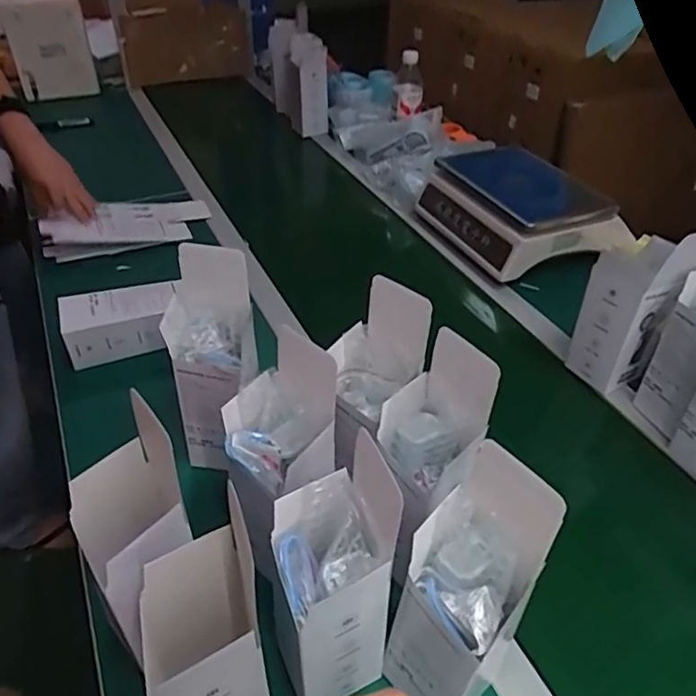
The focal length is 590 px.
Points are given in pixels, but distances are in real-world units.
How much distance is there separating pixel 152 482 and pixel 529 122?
1.75 metres

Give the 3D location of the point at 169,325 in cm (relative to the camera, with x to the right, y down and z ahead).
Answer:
(-17.6, -2.2, 58.0)

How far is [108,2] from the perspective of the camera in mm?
1510

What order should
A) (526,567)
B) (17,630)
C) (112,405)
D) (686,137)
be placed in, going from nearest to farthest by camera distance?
(526,567), (112,405), (686,137), (17,630)

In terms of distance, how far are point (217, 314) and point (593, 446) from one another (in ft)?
1.89

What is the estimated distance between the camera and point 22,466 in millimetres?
1196

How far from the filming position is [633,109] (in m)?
1.77

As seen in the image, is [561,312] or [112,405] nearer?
[112,405]

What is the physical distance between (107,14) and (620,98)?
1.48 meters

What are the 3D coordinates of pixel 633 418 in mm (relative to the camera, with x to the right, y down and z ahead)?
(369, 91, 763)

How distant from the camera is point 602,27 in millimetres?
455

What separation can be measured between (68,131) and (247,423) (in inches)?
46.50

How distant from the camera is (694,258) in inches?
25.48

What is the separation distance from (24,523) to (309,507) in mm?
1155

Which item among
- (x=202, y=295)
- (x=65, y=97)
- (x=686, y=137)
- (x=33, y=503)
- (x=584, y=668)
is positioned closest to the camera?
(x=202, y=295)

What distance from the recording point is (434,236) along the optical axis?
1.11 meters

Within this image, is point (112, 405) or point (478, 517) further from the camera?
point (112, 405)

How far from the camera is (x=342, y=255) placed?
1.49m

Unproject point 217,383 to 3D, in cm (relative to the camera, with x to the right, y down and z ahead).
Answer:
(-12.8, 3.5, 57.7)

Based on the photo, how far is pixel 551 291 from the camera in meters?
0.97

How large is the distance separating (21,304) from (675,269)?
1.12 meters

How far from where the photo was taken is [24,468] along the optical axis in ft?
3.95

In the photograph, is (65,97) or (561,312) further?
(65,97)
